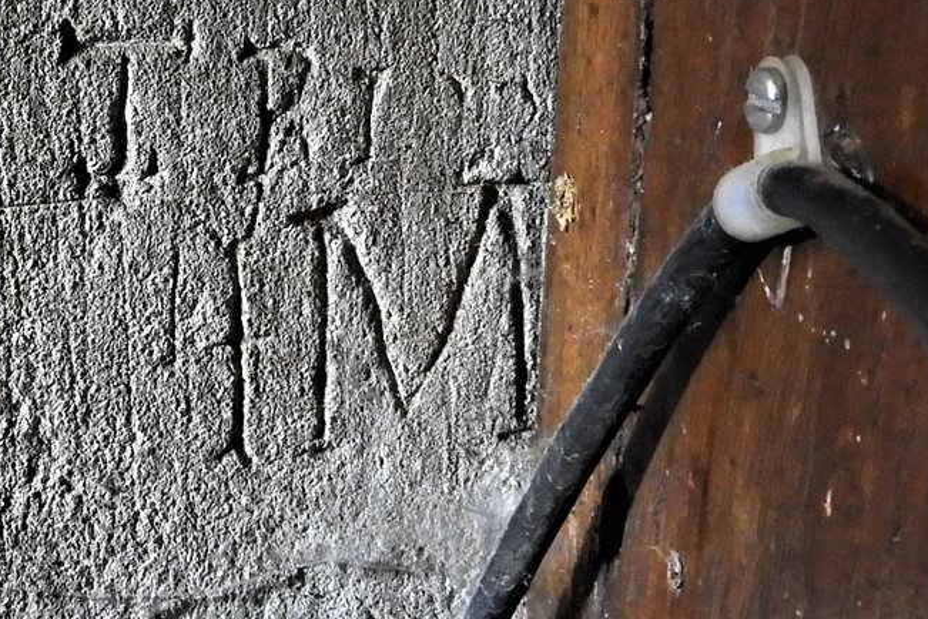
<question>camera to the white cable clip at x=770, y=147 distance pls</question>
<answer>The white cable clip at x=770, y=147 appears at a camera distance of 33.2 cm.</answer>
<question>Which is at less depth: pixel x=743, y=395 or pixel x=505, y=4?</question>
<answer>Weighing pixel x=743, y=395 against pixel x=505, y=4 for camera distance, the nearer is pixel x=743, y=395.</answer>
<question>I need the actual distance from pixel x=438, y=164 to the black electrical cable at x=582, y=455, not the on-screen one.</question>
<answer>In the real scene, pixel x=438, y=164 and the black electrical cable at x=582, y=455 are separated by 6.6 cm, point to point.</answer>
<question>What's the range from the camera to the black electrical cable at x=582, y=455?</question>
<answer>In camera coordinates, the black electrical cable at x=582, y=455 has a depth of 37.3 cm.</answer>
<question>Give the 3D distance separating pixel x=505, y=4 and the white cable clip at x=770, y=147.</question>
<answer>A straight line from pixel x=505, y=4 to the white cable clip at x=770, y=147 would be 9.2 cm long.</answer>
